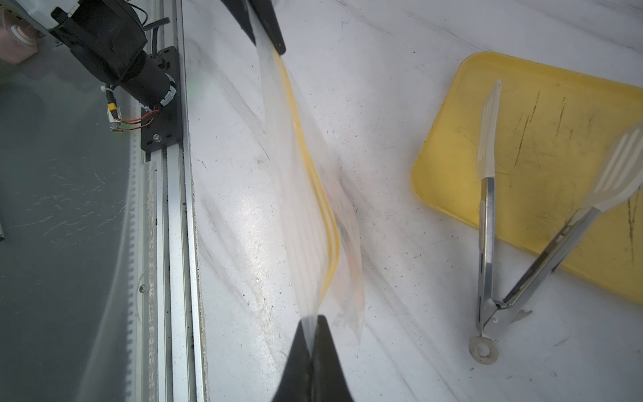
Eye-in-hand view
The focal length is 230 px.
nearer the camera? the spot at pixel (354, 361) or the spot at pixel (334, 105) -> The spot at pixel (354, 361)
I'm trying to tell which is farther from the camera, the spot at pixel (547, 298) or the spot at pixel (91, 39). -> The spot at pixel (91, 39)
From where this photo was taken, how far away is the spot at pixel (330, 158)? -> Approx. 12.1 inches
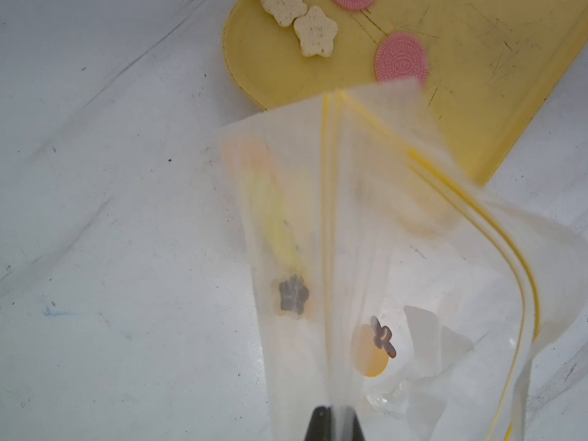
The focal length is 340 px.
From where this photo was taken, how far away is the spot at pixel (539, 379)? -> Approx. 12.7 inches
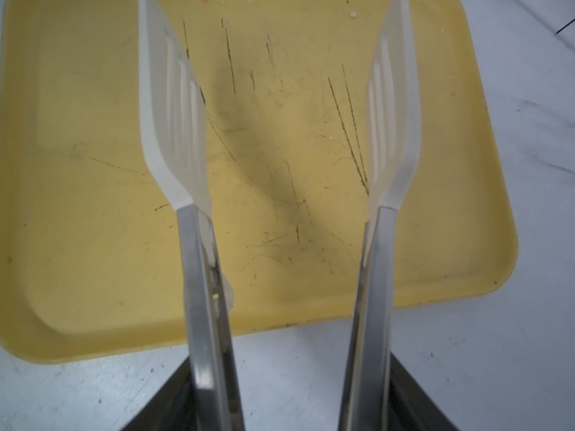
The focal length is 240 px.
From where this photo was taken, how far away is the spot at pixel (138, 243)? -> Approx. 5.6 inches
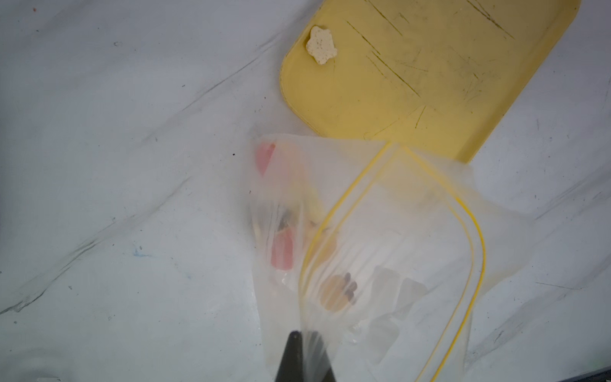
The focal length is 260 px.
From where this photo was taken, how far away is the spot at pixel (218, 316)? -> Approx. 10.5 inches
